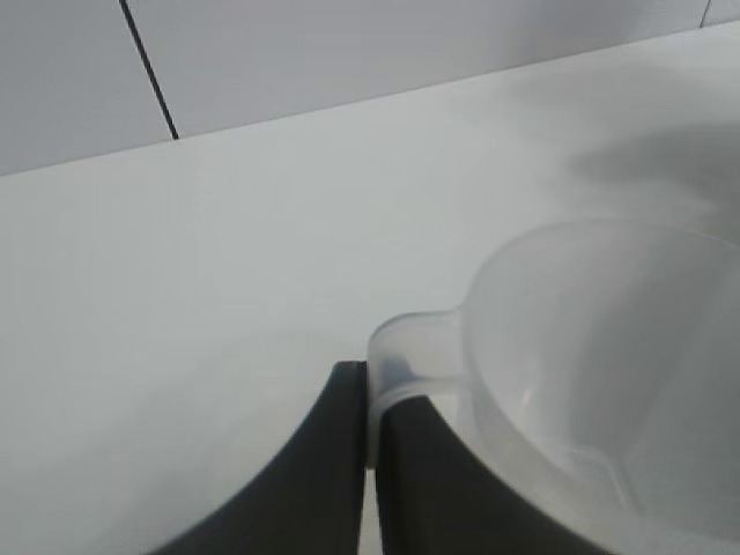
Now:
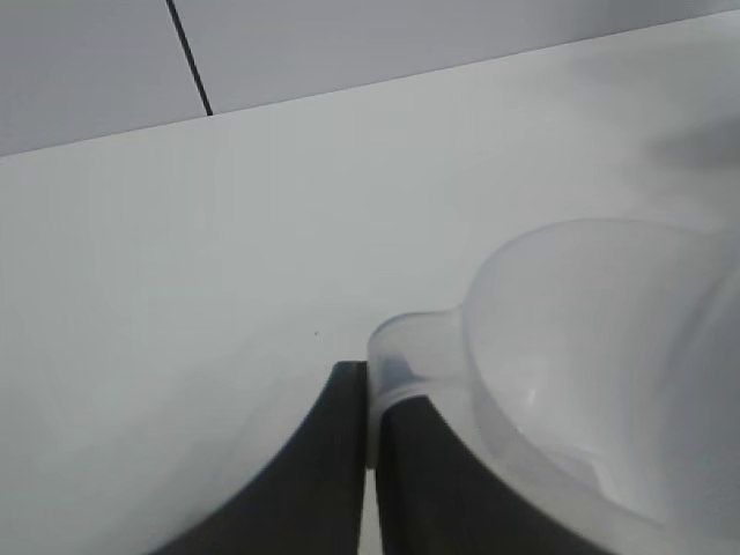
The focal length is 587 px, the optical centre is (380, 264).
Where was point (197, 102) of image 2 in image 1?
[161, 124]
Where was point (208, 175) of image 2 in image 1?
[176, 194]
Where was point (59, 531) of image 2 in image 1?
[47, 519]
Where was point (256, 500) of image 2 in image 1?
on the gripper
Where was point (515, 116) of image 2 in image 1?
[457, 135]
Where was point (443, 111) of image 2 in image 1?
[393, 132]
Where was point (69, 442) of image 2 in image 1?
[54, 441]
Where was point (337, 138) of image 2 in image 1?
[295, 157]
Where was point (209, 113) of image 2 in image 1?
[175, 137]
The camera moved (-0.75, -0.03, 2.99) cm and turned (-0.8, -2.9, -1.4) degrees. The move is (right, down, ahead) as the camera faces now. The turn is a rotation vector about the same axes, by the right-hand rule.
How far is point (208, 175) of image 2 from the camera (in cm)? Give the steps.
In image 1: (176, 194)
Lens distortion: small
Without the rotation = (176, 194) rotated by (0.8, 2.9, 1.4) degrees = (210, 182)
Disparity in y = 182 - 175 = 7 px, too small to triangulate
Estimated depth: about 32.0 cm
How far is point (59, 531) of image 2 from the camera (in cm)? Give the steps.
In image 1: (47, 519)
Lens distortion: small
Without the rotation = (47, 519) rotated by (0.8, 2.9, 1.4) degrees = (81, 495)
Disparity in y = 495 - 531 = -36 px
Pixels from centre = 495 - 264 = 231 px
Depth = (focal length * move down - pixels from centre * move ahead) / disparity = (587 * (-0.03) - 231 * 2.99) / (-36) = (-17.61 - 690.69) / (-36) = -708.3 / (-36) = 19.7 cm
